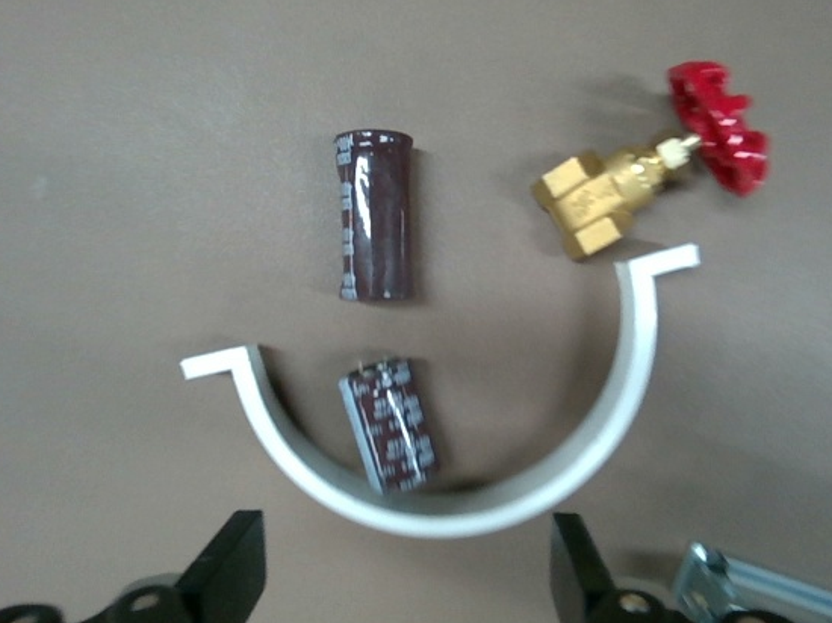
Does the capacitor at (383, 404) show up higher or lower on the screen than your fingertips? Higher
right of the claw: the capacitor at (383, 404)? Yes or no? No
